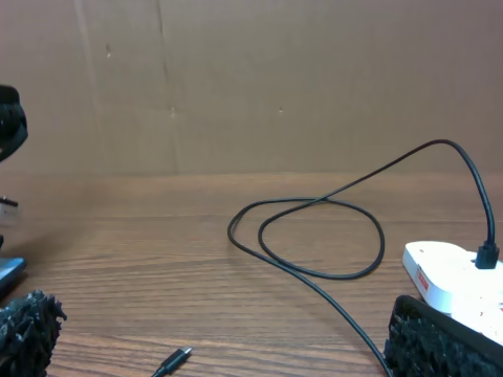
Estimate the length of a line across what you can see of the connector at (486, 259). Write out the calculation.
Actual size ≈ 2.2 cm
Edge pixels: (484, 269), (490, 243)
Apparent size = √((490 − 484)² + (269 − 243)²) = 27 px
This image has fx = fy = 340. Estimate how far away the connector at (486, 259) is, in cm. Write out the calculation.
Distance from the camera = focal length × actual size / apparent size = 340 × 2.2 / 27 = 27.7 cm
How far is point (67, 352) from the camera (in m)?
0.30
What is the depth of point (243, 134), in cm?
60.8
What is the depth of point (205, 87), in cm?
58.2
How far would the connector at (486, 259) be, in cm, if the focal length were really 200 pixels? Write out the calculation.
Distance from the camera = focal length × actual size / apparent size = 200 × 2.2 / 27 = 16.3 cm
